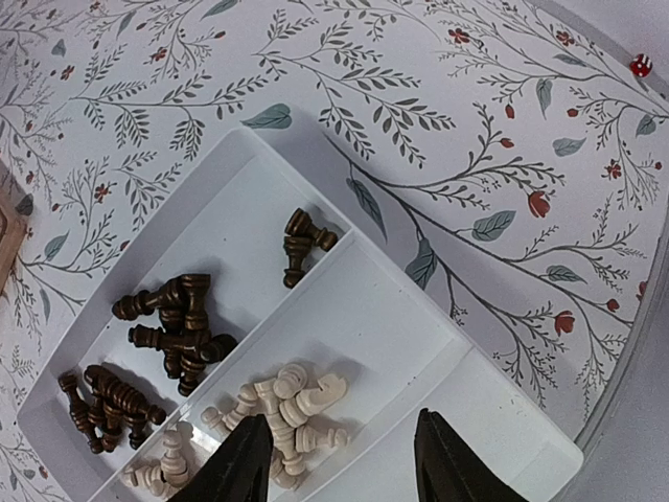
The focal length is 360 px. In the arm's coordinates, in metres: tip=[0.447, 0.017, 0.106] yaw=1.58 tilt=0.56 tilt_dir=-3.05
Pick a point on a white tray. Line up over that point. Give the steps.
White tray: at (356, 319)
Where the gripper would land: (349, 365)
Offset right in the picture ≈ 0.005 m
Offset up in the picture ≈ 0.026 m
Picture right, in the arm's axes = (cos(yaw), sin(yaw)) = (cos(1.58), sin(1.58)) = (-0.009, 1.000)
Picture up, in the arm's axes = (-sin(yaw), cos(yaw)) = (-1.000, -0.009)
Move = offset right × picture right + offset up × picture up = 0.005 × (-0.009, 1.000) + 0.026 × (-1.000, -0.009) = (-0.026, 0.005) m
Target = tip + move = (0.447, 0.017) + (-0.026, 0.005) = (0.421, 0.022) m
Distance to move = √((-0.026)² + 0.005²) = 0.026 m
Lined up before moving (within 0.02 m)? 0.026 ≥ 0.02, so no
